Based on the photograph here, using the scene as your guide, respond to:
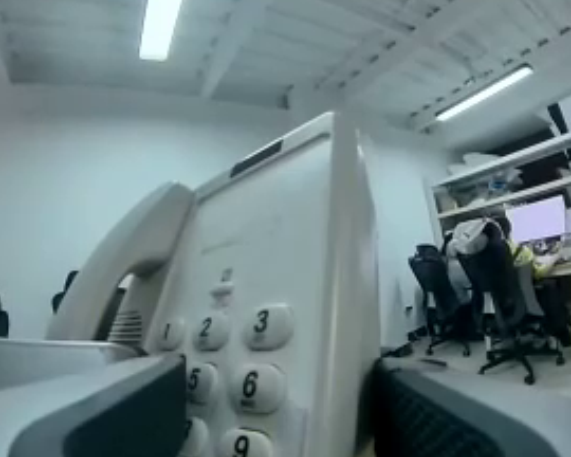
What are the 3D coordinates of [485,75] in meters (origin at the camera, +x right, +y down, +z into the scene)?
(2.396, -1.778, 3.166)

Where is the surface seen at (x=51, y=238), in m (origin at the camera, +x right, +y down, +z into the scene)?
(-1.680, 0.097, 1.987)

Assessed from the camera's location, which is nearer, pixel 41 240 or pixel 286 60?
pixel 41 240

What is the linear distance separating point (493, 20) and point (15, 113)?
415.3 cm

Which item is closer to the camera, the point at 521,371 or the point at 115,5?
the point at 115,5

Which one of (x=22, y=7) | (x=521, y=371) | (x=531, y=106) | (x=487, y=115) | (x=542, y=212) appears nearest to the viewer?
(x=22, y=7)

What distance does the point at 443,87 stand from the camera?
11.263ft

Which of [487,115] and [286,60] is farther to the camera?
[487,115]

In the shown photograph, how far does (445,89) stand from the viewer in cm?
349.8

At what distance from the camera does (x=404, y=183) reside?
3.76 meters

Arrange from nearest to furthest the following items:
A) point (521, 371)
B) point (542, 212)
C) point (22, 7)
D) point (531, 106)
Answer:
point (22, 7), point (521, 371), point (542, 212), point (531, 106)

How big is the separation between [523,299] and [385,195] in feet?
6.10

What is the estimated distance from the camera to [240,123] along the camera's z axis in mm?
2877

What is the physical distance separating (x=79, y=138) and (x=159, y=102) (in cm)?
75.7

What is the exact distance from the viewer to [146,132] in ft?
8.03

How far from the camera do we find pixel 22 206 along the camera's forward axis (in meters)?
1.91

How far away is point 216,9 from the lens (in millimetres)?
1912

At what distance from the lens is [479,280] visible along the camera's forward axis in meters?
2.15

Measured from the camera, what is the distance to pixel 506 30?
2356mm

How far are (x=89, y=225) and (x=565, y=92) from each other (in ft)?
16.29

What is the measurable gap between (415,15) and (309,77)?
1164 mm

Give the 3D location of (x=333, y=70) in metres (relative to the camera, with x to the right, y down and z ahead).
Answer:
(0.481, -1.560, 2.910)

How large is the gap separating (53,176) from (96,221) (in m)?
0.48
